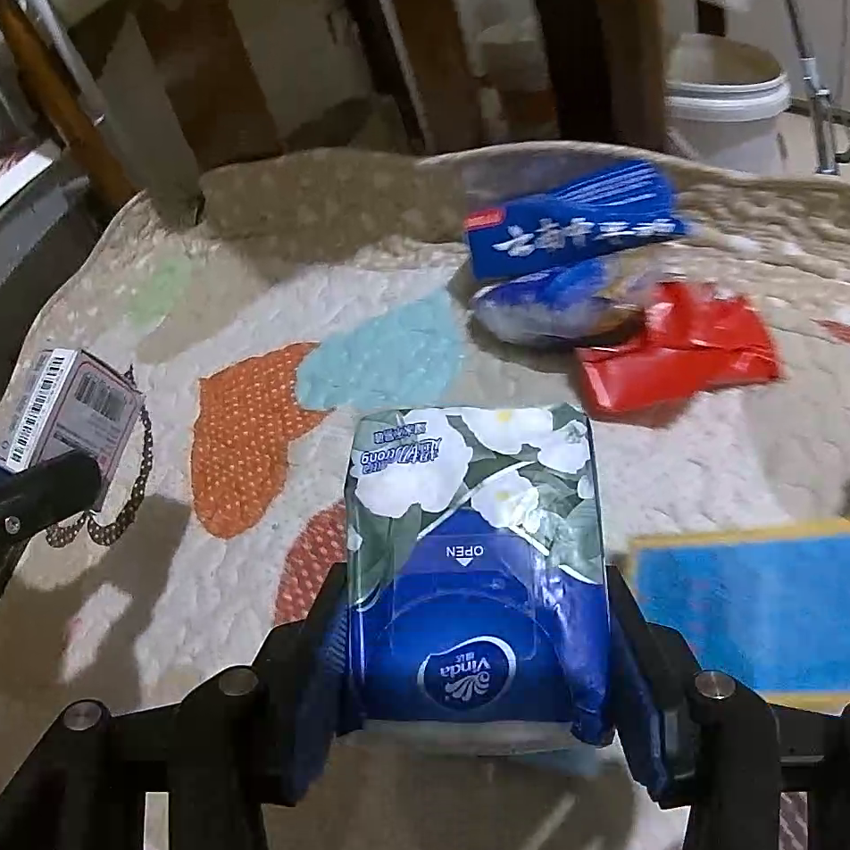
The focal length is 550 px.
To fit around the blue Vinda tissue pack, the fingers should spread two inches.
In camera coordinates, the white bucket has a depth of twenty-three inches.
